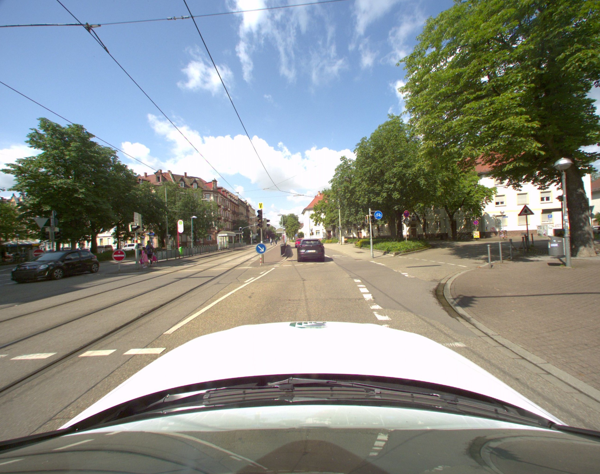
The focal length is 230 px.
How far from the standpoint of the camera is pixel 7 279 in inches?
524

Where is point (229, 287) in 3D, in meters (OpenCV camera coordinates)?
(-2.26, 1.60, 7.28)

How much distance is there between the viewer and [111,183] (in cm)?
2362

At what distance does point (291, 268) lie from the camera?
11.7m

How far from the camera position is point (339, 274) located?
29.9 feet

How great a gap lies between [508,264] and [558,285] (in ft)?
15.0

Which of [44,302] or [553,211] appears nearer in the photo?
[44,302]

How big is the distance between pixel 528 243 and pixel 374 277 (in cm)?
1230

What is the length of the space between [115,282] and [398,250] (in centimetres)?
1722

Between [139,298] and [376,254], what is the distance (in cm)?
1557

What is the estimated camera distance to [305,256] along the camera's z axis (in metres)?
13.9

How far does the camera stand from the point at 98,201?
21718 mm

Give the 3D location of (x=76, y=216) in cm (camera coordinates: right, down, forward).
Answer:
(-2070, -184, 2144)

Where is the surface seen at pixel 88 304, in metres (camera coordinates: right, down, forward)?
(-5.52, 1.74, 6.05)

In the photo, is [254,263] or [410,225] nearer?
[254,263]

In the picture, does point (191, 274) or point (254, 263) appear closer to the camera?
point (191, 274)

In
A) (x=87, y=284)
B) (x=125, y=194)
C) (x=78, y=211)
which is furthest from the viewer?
(x=125, y=194)

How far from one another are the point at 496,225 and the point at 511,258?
3070 centimetres

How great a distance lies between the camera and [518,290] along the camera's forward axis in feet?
17.7

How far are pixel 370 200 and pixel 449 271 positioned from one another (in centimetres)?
1269

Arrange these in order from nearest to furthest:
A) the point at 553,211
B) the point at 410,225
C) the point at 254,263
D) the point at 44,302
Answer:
the point at 44,302 < the point at 254,263 < the point at 553,211 < the point at 410,225

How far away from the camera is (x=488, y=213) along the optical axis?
34.2 meters

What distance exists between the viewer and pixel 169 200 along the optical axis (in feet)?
130
